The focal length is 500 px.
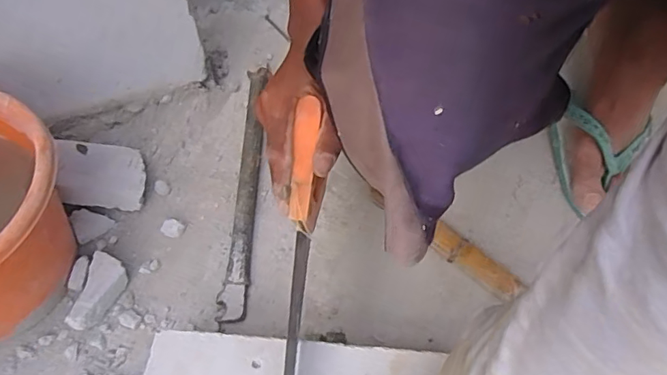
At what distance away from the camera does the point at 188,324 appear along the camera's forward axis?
1.713 feet

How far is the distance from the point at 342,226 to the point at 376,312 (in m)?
0.105

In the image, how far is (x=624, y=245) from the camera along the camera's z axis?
0.210 m

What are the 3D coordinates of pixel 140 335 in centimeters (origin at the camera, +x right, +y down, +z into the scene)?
(-20.0, 15.3, 52.1)

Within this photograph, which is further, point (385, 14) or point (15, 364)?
point (15, 364)

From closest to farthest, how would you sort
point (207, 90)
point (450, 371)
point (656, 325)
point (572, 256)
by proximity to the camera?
point (656, 325) → point (572, 256) → point (450, 371) → point (207, 90)

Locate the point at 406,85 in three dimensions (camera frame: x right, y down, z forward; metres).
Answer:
(0.037, -0.051, 0.252)

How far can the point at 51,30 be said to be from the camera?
54.7cm

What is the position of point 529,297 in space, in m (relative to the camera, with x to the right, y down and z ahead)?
(0.102, 0.057, 0.260)

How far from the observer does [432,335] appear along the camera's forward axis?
506mm

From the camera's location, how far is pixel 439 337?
19.85 inches

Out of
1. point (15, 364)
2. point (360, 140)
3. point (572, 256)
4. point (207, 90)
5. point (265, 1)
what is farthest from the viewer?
point (265, 1)

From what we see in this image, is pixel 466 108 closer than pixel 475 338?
Yes

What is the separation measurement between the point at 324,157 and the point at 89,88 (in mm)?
381

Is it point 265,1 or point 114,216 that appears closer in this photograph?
point 114,216

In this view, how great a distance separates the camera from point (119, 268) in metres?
0.529

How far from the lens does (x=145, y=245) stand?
573 mm

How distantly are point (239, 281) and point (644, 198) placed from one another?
1.337ft

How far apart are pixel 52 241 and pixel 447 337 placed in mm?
430

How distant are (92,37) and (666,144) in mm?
573

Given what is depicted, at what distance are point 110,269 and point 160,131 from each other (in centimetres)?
20.4

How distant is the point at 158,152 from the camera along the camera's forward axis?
0.640 metres

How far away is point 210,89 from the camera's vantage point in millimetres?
676
